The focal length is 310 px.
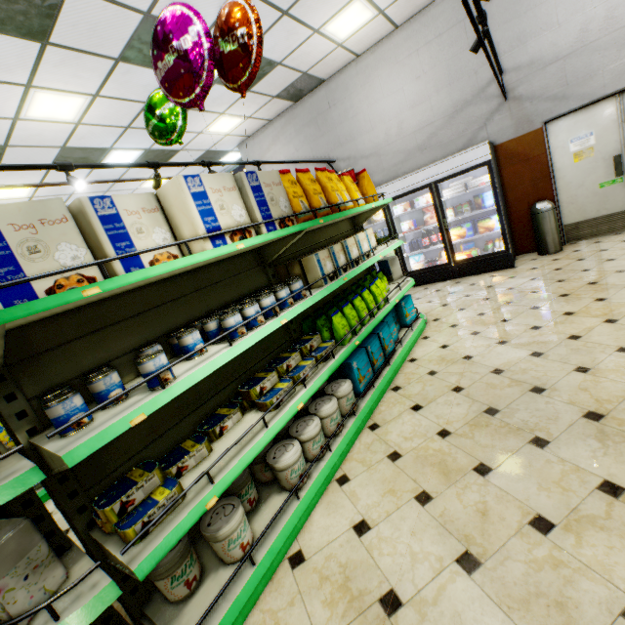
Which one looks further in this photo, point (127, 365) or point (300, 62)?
point (300, 62)

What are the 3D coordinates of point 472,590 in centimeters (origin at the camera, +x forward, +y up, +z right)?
(149, -132, 76)

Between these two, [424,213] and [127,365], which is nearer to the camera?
[127,365]

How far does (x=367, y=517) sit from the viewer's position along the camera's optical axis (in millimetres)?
2039

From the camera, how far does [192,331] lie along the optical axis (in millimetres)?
1932

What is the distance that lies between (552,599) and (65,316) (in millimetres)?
2752

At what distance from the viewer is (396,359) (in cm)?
369

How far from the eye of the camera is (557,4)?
16.3 ft

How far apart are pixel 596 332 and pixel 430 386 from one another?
1685 mm

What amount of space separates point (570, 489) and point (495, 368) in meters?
1.44

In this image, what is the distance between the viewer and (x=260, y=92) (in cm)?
667

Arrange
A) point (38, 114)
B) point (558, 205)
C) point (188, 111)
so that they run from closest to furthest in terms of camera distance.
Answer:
1. point (38, 114)
2. point (558, 205)
3. point (188, 111)

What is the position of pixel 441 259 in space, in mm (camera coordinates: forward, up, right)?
(6695, 1140, 2772)

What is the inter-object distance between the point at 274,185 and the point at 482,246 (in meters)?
5.67

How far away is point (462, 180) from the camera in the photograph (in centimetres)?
596

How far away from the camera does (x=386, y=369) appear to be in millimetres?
3520

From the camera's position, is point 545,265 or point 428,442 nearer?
point 428,442

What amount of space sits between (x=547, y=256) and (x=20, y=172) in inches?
413

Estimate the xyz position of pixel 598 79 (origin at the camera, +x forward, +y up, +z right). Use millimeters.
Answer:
(5043, 3759, 4610)

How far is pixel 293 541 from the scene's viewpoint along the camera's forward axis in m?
2.05

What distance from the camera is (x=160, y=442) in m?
2.06

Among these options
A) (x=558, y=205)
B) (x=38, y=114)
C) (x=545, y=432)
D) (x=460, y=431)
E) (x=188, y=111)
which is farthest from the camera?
(x=188, y=111)

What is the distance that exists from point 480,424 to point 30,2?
19.5ft
